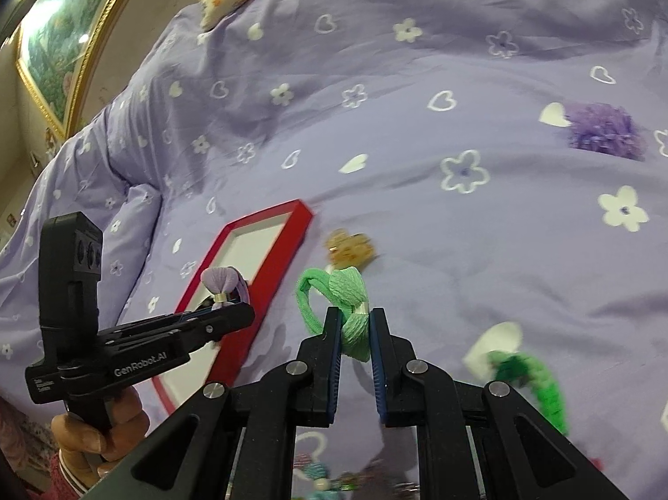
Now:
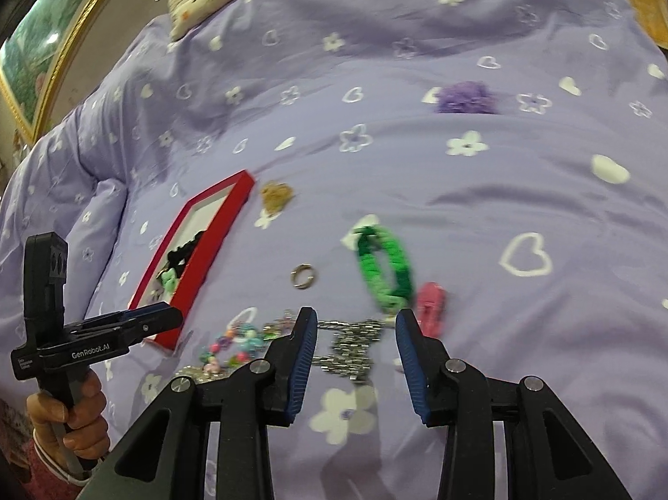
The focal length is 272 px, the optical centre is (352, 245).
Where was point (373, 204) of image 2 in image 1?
[511, 300]
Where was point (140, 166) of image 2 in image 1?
[174, 173]
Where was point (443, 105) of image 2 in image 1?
[581, 137]
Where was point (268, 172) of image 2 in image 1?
[332, 204]
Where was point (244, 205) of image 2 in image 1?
[300, 248]
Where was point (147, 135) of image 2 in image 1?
[179, 139]
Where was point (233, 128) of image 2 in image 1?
[281, 134]
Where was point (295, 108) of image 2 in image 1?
[363, 113]
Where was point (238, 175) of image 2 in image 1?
[290, 204]
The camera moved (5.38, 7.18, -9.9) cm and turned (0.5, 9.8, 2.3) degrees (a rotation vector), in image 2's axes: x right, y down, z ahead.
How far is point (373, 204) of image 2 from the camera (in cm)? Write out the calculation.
In image 1: (511, 300)
Lens distortion: too large to triangulate
Depth by eye ~ 26.0 cm
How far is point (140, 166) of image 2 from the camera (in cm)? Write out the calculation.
In image 1: (174, 173)
Lens distortion: too large to triangulate
Depth by eye ~ 61.5 cm
